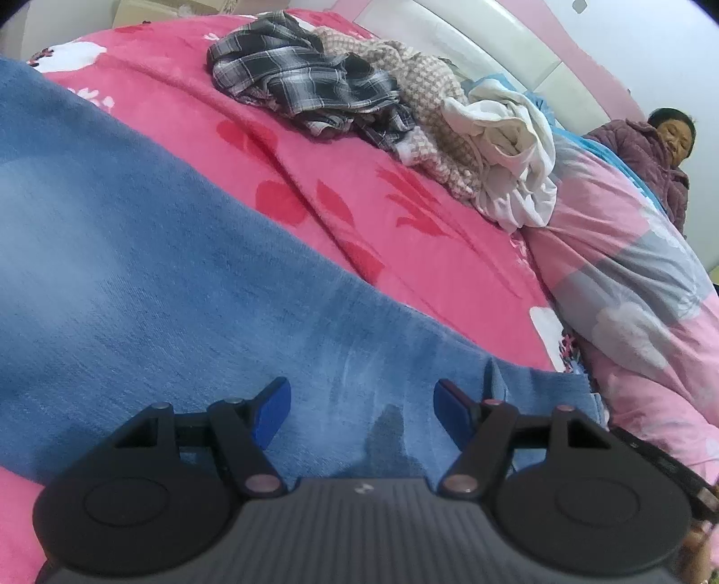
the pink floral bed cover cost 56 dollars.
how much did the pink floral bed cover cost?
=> it cost 56 dollars.
Tell me the distance from the camera to the faded blue denim jeans seen at x=134, y=279. Tell me briefly.
=> Around 138 mm.
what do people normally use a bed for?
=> sleeping or resting
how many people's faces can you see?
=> just one
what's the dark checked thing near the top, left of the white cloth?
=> it's a crumpled plaid piece of clothing or fabric.
